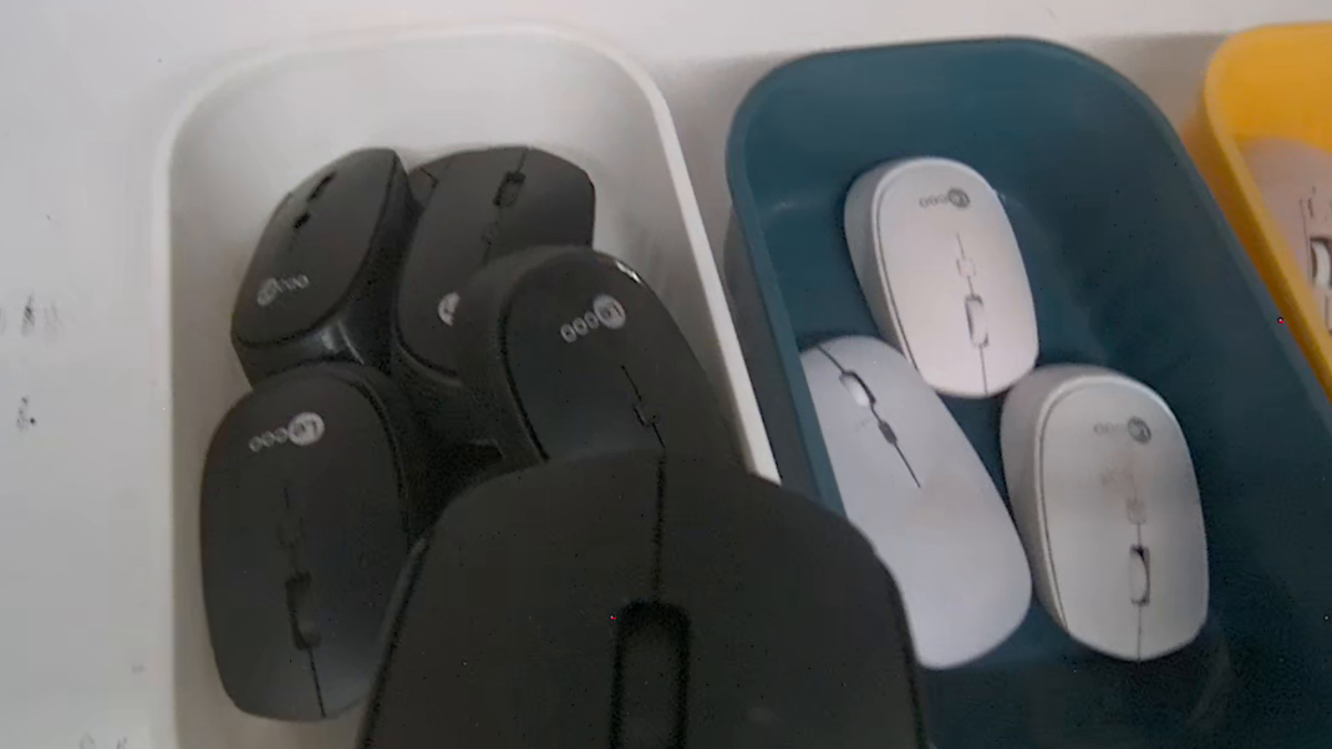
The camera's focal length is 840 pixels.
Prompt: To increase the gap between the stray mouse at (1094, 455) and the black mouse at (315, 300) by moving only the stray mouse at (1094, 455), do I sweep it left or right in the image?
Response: right

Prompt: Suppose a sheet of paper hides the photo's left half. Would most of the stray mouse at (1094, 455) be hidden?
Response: no

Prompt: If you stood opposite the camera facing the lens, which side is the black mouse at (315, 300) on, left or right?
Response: right

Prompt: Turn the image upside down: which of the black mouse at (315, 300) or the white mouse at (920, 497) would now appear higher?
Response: the white mouse

